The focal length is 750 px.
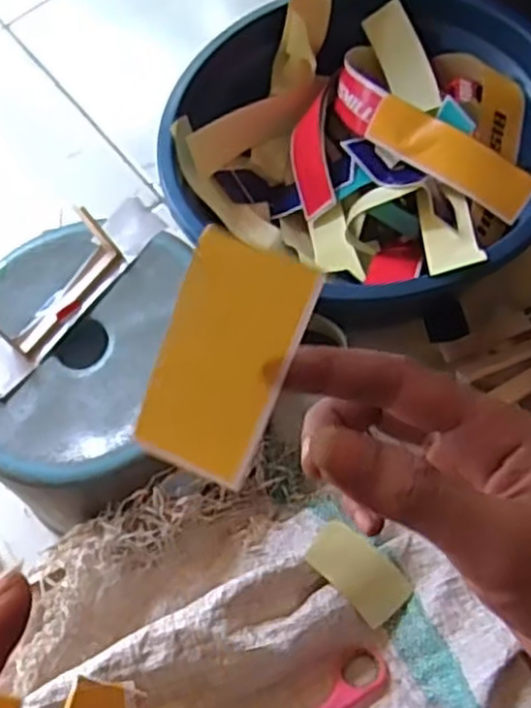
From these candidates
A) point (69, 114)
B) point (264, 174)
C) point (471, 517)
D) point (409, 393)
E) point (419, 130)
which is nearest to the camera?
point (471, 517)

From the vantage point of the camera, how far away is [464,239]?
24.90 inches

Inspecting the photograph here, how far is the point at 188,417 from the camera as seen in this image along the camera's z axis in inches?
10.23

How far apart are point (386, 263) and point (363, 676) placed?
33.5 cm

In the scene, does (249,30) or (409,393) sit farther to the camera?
(249,30)

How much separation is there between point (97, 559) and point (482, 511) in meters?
0.364

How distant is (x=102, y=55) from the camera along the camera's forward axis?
0.943 meters

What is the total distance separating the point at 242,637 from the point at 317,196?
0.408 meters

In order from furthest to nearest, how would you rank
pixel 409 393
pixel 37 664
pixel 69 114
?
pixel 69 114 → pixel 37 664 → pixel 409 393

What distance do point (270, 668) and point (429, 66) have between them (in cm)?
55.9

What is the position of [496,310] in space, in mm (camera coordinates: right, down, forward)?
(208, -39, 686)

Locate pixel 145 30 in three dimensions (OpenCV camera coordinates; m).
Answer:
(-0.153, -0.412, 0.967)

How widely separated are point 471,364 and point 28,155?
560 millimetres

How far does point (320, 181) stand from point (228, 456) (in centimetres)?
49.5

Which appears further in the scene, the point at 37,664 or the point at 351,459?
the point at 37,664

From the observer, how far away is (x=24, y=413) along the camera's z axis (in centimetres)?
55.6

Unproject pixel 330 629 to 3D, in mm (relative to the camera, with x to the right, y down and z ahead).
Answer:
(45, 189, 515)

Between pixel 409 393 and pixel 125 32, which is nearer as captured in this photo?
pixel 409 393

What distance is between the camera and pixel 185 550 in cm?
56.6

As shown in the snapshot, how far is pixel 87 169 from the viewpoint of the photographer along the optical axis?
855mm

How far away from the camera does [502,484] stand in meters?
0.247

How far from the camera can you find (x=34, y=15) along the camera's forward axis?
0.998 meters

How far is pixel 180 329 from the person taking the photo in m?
0.250
